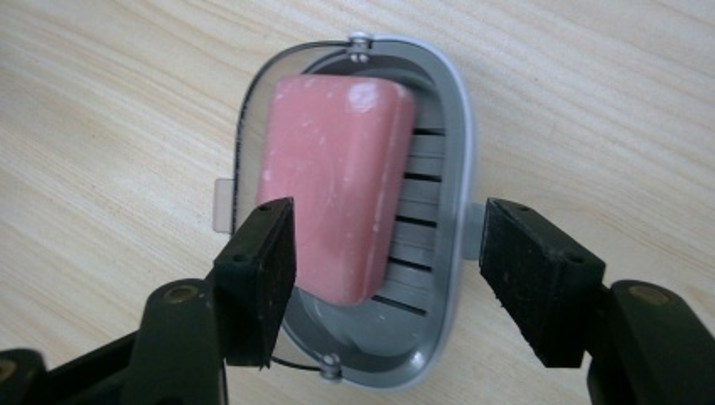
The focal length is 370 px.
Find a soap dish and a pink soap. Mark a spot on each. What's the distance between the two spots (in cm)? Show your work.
Soap dish: at (380, 336), depth ≈ 16.3 cm
Pink soap: at (341, 118), depth ≈ 14.8 cm
Difference across the image ≈ 9.5 cm
Depth difference = 16.3 - 14.8 = 1.5 cm
Straight-line distance = √(difference across the image² + depth difference²) = √(9.5² + 1.5²) = 9.6 cm
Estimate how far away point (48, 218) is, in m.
0.219
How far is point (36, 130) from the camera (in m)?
0.215
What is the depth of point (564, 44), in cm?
16.8
